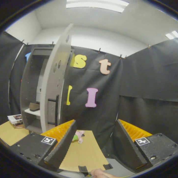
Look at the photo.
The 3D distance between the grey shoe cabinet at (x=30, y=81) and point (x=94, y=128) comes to 108.9 centimetres.
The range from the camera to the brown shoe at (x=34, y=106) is 57.3 centimetres.
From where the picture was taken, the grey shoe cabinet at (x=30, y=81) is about 61.8 centimetres away.
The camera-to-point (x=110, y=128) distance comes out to 105.8 centimetres.
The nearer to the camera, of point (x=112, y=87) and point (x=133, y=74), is point (x=133, y=74).
